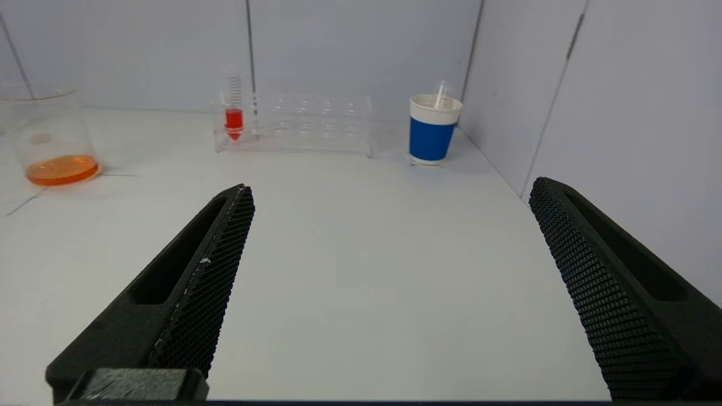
Query: Of point (513, 126) and point (117, 96), which sits deeper in the scene?
Result: point (117, 96)
Query: Which has more distance from the camera: point (262, 305) or point (518, 189)?
Result: point (518, 189)
Query: Need depth of point (73, 170) from the camera. I need it in mm. A rough figure will do. Spell it out.
Result: four hundred forty millimetres
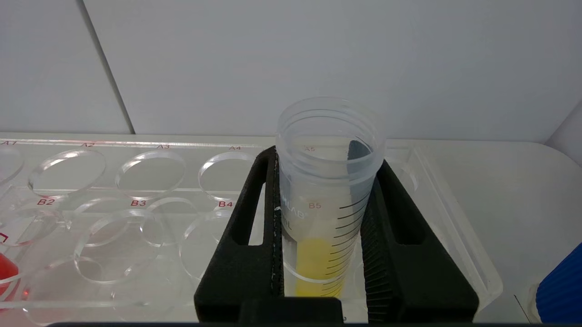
Query: Of point (133, 60) and point (85, 257), which sits deeper in the scene?
Result: point (133, 60)
Query: Which has more distance from the camera: point (453, 20) or point (446, 107)?
Result: point (446, 107)
Query: Need depth of point (133, 281) from the camera. I need it in mm. A rough figure will do. Spell it out.
Result: one hundred sixty-one millimetres
